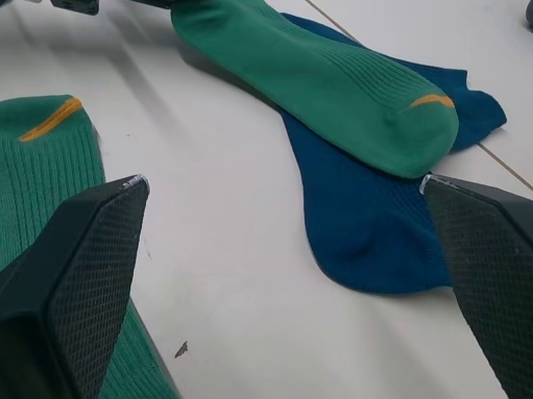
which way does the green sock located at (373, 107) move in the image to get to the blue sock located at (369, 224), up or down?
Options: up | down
down
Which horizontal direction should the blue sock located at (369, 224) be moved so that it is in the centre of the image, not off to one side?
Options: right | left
left
